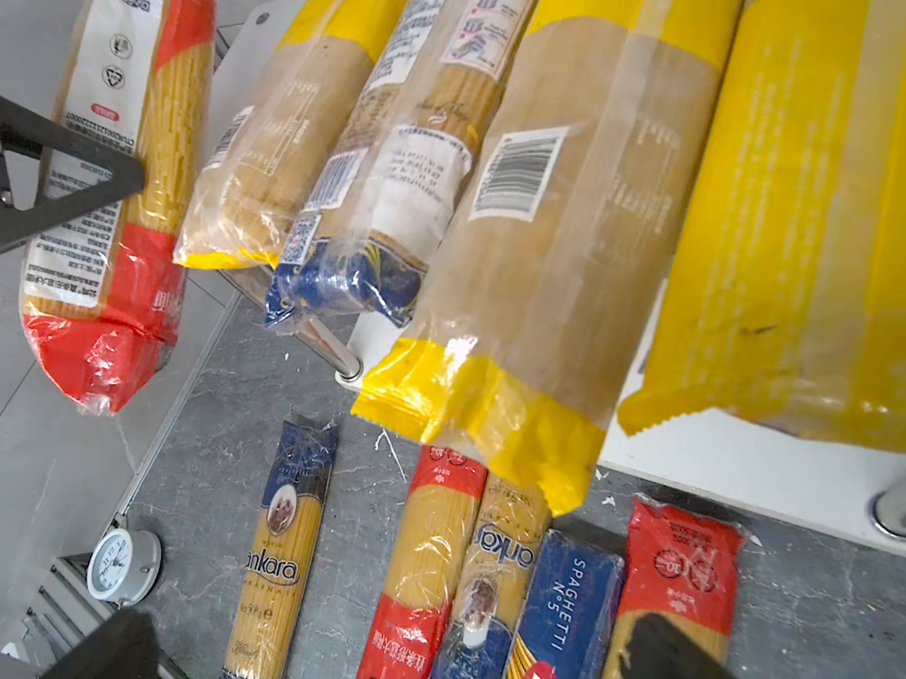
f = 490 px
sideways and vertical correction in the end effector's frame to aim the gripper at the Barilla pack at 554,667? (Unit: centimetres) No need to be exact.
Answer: 13 centimetres to the right, 30 centimetres down.
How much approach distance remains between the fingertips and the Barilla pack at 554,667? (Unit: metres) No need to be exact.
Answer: 0.18 metres.
